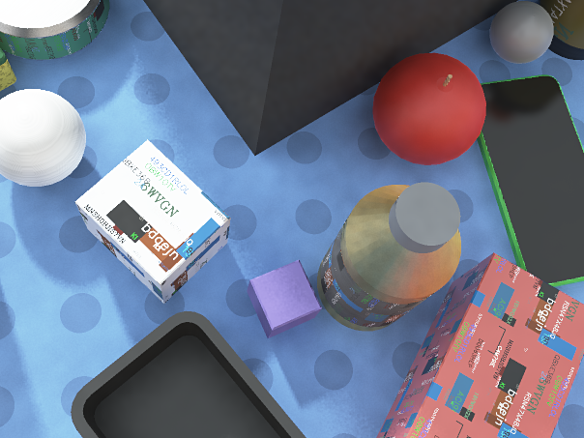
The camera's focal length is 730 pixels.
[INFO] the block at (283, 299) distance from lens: 16.3in
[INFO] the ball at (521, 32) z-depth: 19.0in
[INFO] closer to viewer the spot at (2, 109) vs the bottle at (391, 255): the bottle at (391, 255)
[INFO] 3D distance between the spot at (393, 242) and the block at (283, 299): 3.8in
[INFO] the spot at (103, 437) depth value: 15.5in
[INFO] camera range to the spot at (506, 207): 18.7in
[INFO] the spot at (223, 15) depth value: 15.1in
